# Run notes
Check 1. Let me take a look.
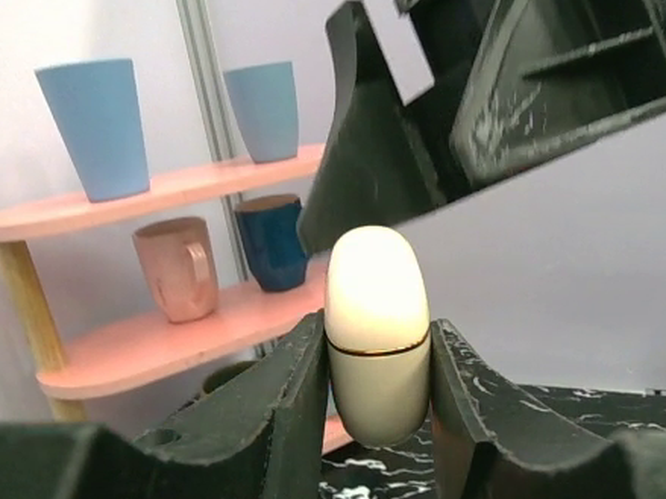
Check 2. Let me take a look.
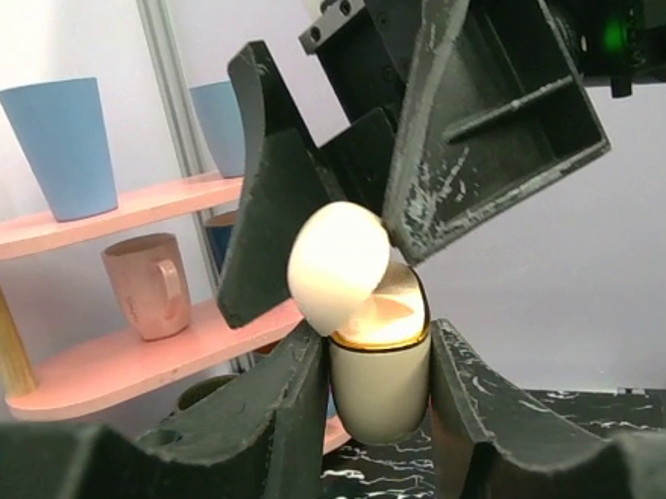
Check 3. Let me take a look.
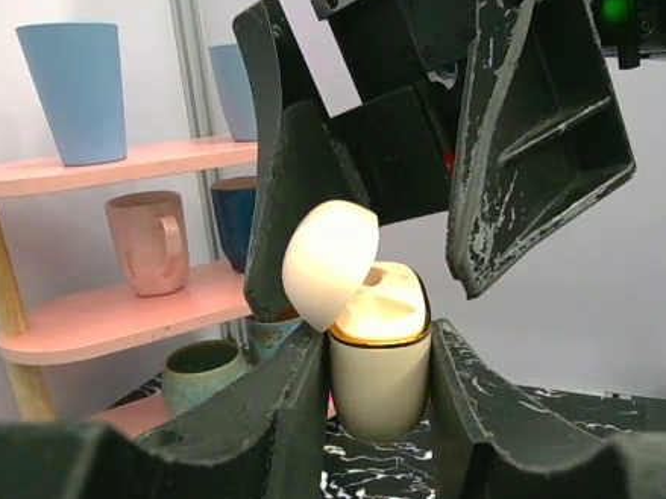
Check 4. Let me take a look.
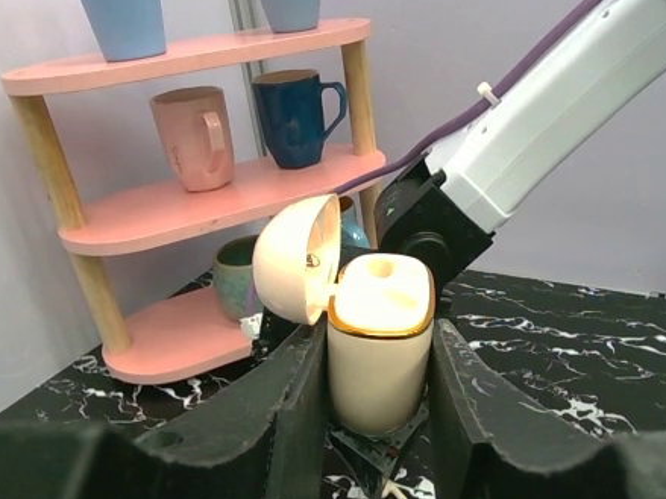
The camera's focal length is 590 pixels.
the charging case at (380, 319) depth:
118 mm
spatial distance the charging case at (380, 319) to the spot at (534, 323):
655 mm
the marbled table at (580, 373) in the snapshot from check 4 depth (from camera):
625 mm
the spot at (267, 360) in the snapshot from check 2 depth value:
112 mm
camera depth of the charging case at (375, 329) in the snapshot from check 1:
119 mm
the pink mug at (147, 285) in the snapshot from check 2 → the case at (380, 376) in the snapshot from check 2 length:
598 mm
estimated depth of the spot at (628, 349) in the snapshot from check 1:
794 mm
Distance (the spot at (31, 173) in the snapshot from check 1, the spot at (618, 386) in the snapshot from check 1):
785 mm
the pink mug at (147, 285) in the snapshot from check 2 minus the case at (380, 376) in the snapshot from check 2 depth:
558 mm
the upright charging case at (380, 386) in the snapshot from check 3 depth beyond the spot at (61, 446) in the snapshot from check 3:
83 mm
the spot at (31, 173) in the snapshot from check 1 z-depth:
721 mm
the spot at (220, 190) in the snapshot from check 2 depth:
632 mm
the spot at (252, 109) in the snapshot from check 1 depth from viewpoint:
667 mm
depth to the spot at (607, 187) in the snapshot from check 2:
749 mm
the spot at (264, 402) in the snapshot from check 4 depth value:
91 mm
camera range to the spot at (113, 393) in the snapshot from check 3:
864 mm
